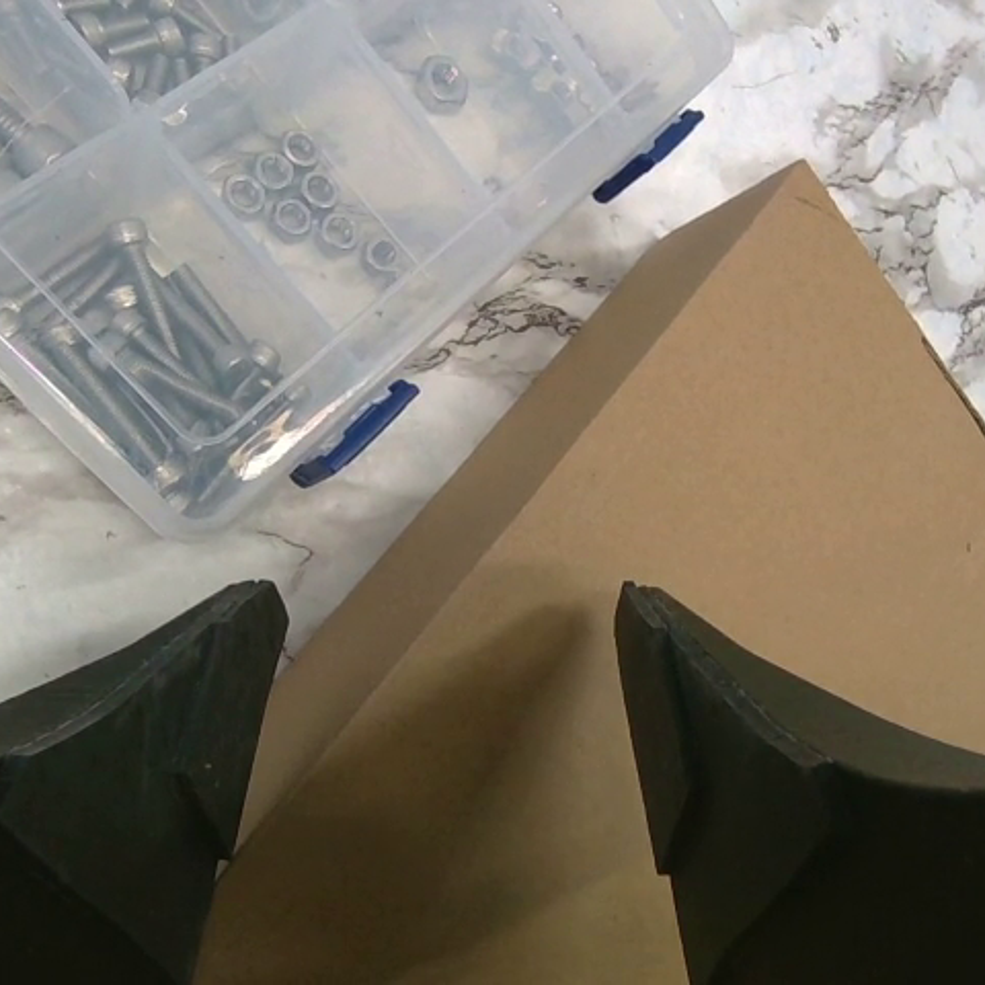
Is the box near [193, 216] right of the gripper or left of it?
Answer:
left
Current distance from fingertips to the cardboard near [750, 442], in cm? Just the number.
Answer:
8.1
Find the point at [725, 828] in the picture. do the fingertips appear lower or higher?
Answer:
higher
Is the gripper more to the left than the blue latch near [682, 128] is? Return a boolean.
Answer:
true
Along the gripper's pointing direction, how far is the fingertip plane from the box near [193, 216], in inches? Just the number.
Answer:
3.5
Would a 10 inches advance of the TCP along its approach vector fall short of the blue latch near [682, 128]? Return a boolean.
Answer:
false
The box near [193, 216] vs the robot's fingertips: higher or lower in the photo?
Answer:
higher
